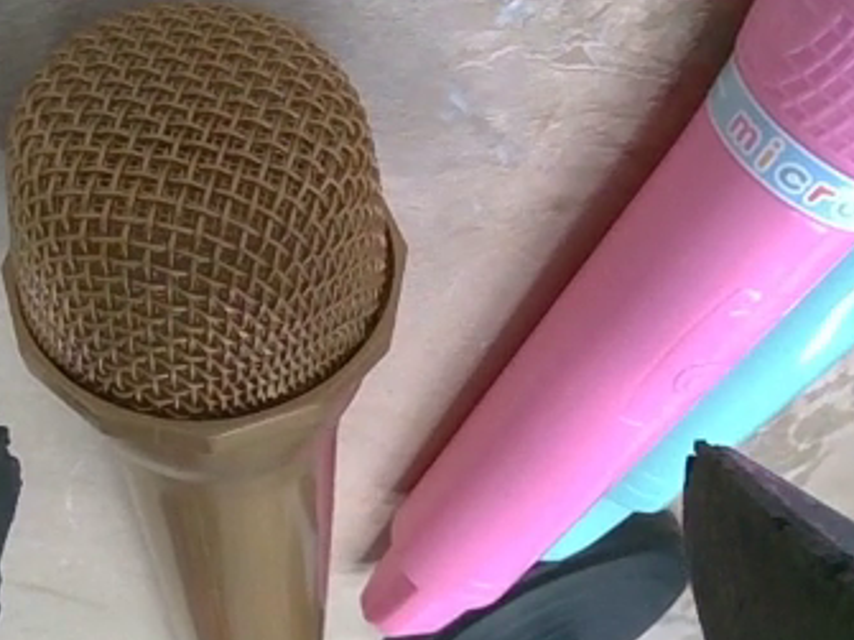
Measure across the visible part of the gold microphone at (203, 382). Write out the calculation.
True size ≈ 3.7 cm
Opposite edges: (85, 417), (391, 327)
Size in pixels = √((391 - 85)² + (417 - 327)²) = 319 px
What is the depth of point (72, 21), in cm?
13.4
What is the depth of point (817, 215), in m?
0.166
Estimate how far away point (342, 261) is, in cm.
12.1
